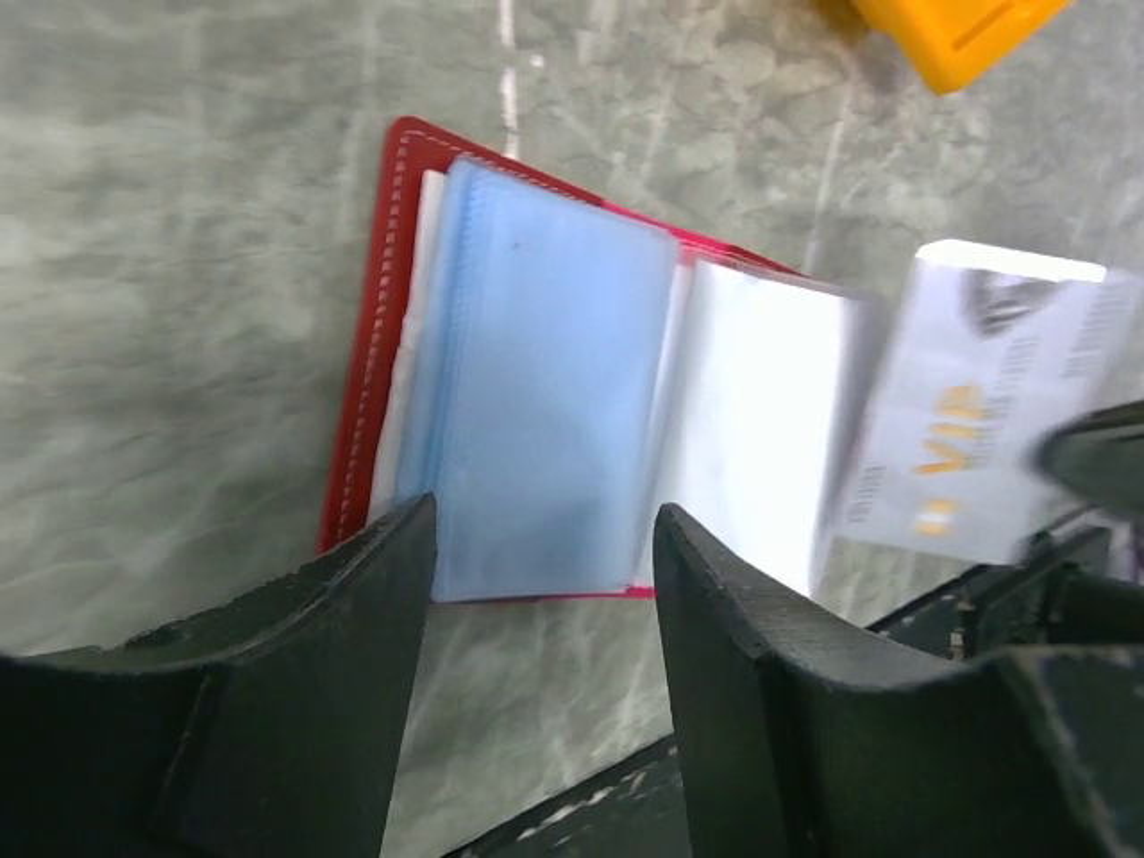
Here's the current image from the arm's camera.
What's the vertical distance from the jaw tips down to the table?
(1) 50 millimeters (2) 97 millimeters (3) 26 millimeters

3

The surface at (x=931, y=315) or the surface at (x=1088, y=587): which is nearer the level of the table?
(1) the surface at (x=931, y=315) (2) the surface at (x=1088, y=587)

2

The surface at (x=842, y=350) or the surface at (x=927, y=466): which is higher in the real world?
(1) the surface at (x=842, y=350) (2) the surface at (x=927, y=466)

2

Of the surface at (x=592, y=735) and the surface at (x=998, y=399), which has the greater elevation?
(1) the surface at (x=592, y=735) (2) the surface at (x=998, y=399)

2

